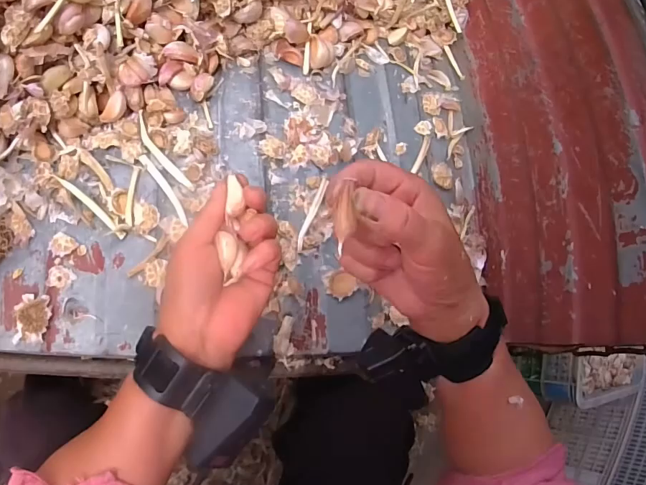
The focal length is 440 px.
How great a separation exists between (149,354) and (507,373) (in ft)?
0.81

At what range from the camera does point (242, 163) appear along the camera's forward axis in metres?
0.39

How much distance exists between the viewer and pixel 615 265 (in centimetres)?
31.4

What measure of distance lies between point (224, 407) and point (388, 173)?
0.546ft

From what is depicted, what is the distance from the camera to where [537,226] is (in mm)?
406

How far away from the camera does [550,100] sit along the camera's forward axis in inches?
15.18

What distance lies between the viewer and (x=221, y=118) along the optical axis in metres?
0.39

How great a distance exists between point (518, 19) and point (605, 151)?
18.4 cm

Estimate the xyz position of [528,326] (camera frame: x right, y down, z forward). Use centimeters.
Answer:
(20.8, 7.8, 39.9)

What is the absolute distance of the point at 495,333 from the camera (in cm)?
28.3

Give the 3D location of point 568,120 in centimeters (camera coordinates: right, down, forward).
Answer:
(24.3, -11.3, 36.7)

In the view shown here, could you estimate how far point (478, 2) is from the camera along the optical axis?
465 mm

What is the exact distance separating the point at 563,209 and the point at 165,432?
0.38 m

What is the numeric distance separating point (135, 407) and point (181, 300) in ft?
0.25

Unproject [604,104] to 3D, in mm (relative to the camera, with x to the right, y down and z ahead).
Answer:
(259, -118, 320)

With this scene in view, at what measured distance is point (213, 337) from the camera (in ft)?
0.88

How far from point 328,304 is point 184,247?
162mm

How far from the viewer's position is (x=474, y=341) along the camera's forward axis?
0.921 feet
